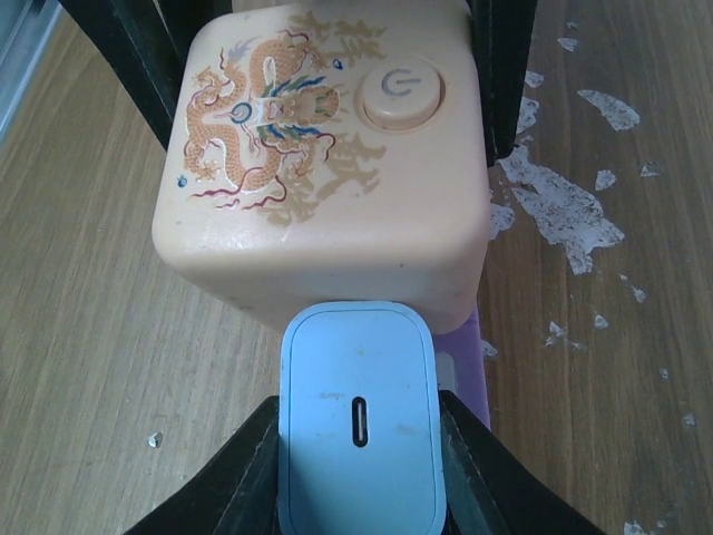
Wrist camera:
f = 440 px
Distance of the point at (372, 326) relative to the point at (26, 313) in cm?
16 centimetres
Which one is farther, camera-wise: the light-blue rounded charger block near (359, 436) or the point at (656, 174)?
the point at (656, 174)
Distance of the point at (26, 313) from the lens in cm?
17 centimetres
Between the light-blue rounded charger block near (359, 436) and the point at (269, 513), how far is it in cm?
2 centimetres
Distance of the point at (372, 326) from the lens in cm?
8 centimetres
